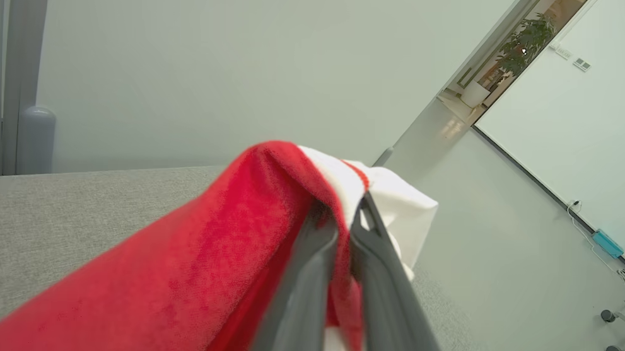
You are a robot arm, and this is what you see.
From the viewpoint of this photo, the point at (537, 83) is 2.8 metres away.
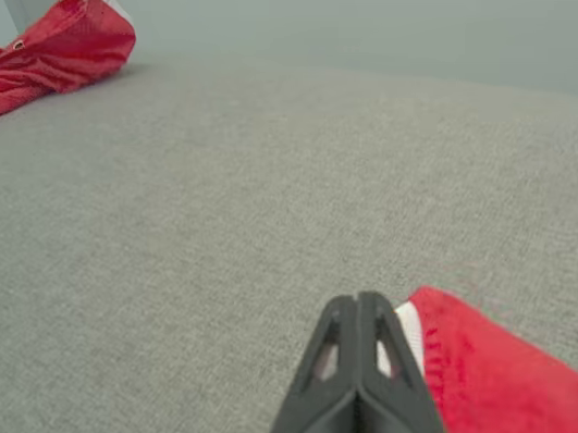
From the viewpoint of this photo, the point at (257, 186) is 0.3 metres away.
